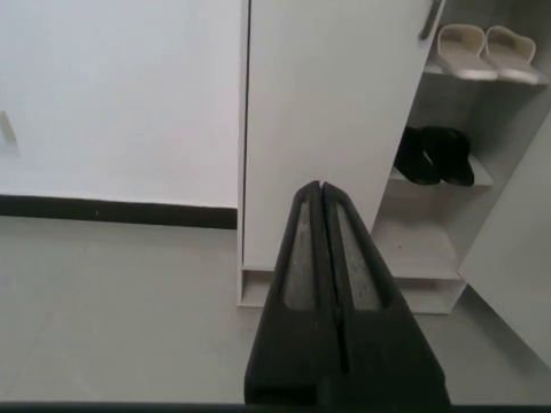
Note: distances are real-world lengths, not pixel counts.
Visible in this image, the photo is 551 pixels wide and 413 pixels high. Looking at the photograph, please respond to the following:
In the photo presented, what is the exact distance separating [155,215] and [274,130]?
0.529 meters

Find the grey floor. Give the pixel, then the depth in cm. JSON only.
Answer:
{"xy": [74, 310], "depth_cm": 76.4}

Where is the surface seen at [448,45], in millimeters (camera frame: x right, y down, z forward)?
(260, -243, 556)

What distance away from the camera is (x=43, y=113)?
2.562ft

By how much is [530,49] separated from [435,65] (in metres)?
0.154

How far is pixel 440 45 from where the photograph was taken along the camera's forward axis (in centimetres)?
55.0

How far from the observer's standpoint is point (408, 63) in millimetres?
463

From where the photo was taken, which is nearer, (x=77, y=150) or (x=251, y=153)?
(x=251, y=153)

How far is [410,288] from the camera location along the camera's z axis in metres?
0.854

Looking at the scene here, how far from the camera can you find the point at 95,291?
799 mm

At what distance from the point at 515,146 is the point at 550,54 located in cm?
14.5

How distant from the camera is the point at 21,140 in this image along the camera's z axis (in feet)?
2.691

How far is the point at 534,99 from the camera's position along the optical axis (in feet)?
1.903

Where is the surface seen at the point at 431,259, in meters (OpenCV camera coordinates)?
(0.327, 0.112, 0.776)

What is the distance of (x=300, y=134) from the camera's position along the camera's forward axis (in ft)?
1.695

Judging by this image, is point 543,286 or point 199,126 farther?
point 199,126

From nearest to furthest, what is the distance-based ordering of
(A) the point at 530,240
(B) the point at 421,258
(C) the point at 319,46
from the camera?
(C) the point at 319,46 → (A) the point at 530,240 → (B) the point at 421,258

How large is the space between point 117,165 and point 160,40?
0.301 metres
